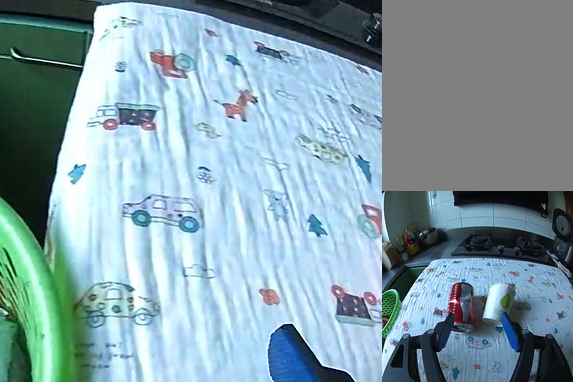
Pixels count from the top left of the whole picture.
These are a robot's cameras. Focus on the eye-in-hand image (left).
pixel (113, 67) camera distance (cm): 33
pixel (136, 188) depth estimate (cm): 27
sensor-to-pixel (103, 9) distance (cm): 41
camera depth of pixel (239, 152) (cm): 32
real distance pixel (379, 11) to pixel (103, 9) (cm): 57
camera-to-pixel (221, 29) distance (cm): 42
distance camera to pixel (121, 286) (cm): 23
